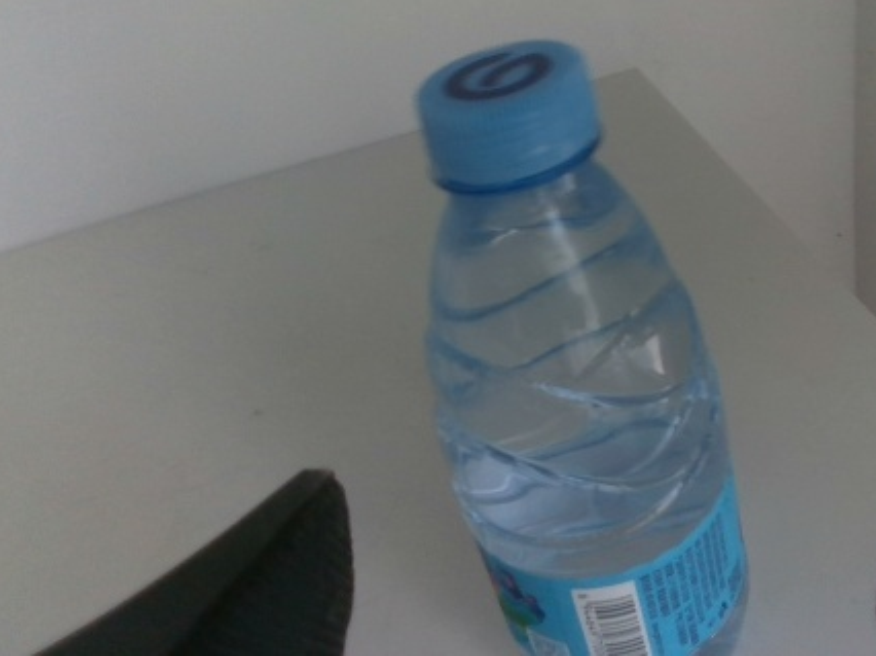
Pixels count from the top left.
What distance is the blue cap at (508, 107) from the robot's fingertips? 72 millimetres
